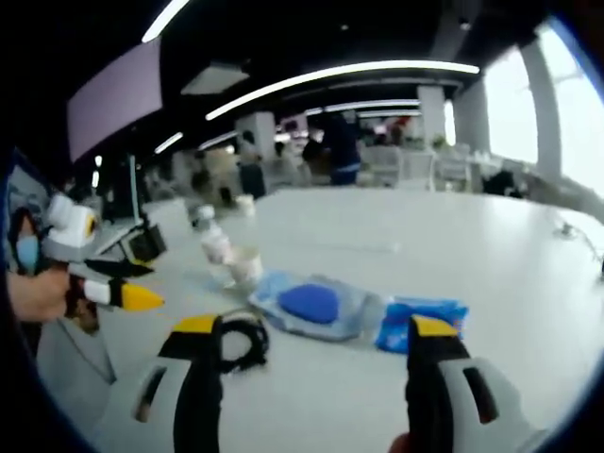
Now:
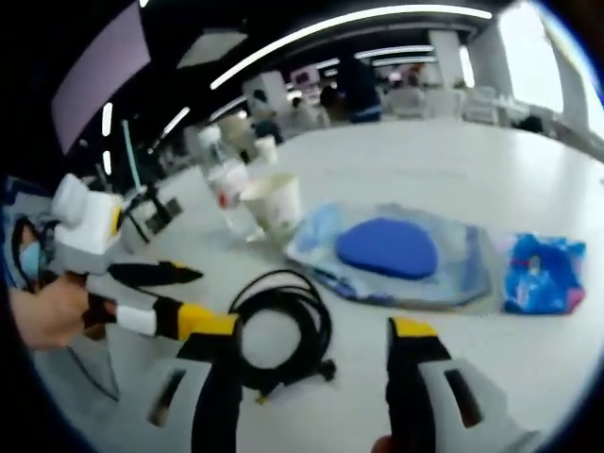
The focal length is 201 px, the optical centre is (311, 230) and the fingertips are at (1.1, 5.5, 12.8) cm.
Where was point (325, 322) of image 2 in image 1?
[265, 339]
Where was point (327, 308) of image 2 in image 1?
[268, 333]
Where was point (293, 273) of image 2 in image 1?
[250, 311]
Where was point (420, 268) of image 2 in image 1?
[325, 317]
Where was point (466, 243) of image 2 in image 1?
[361, 305]
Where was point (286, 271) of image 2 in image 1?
[246, 310]
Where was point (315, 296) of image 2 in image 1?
[262, 326]
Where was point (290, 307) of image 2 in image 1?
[246, 330]
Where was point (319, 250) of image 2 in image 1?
[269, 300]
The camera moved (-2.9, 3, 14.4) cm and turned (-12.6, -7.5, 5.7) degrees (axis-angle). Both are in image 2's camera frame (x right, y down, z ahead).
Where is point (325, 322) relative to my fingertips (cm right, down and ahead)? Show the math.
Match in image 1: (265, 339)
Lens distortion: too large to triangulate
Estimated depth ~ 15.3 cm
Right of the camera ~ 1.2 cm
Down from the camera ~ 7.6 cm
From the fingertips = (right, down, depth) - fingertips = (1.2, 7.6, 15.3) - (1.1, 5.5, 12.8) = (0.1, 2.1, 2.5) cm
Between the fingers? no
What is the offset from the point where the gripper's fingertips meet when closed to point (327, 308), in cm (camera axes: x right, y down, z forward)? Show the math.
Match in image 1: (268, 333)
Lens distortion: too large to triangulate
Estimated depth ~ 17.3 cm
Right of the camera ~ 1.5 cm
Down from the camera ~ 7.1 cm
From the fingertips = (right, down, depth) - fingertips = (1.5, 7.1, 17.3) - (1.1, 5.5, 12.8) = (0.4, 1.6, 4.5) cm
Between the fingers? no
